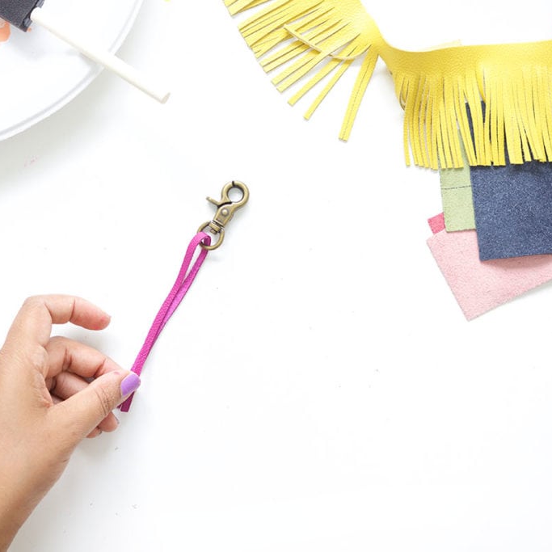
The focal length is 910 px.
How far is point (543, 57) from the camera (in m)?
0.649
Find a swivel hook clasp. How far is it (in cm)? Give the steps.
Pixel: (225, 212)
Endpoints: (204, 248), (240, 182)
Size in the image = √((240 - 204)² + (248 - 182)²) = 75 px
True size ≈ 5.4 cm
Distance = focal length · true size / size in the image = 910 · 5.4 / 75 = 65.5 cm
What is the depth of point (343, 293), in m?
0.669
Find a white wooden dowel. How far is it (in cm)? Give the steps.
Pixel: (99, 54)
Endpoints: (32, 10), (166, 99)
Size in the image = √((166 - 32)² + (99 - 10)²) = 161 px
True size ≈ 11.0 cm
Distance = focal length · true size / size in the image = 910 · 11.0 / 161 = 62.2 cm
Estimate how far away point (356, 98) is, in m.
0.668
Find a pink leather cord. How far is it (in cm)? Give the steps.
Pixel: (170, 303)
Endpoints: (120, 407), (204, 233)
Size in the image = √((204 - 120)² + (407 - 233)²) = 193 px
True size ≈ 14.0 cm
Distance = focal length · true size / size in the image = 910 · 14.0 / 193 = 66.0 cm
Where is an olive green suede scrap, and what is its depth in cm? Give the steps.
Pixel: (457, 199)
Endpoints: (454, 169), (461, 229)
Size in the image = √((461 - 454)² + (229 - 169)²) = 60 px
True size ≈ 4.4 cm
Distance = focal length · true size / size in the image = 910 · 4.4 / 60 = 66.7 cm
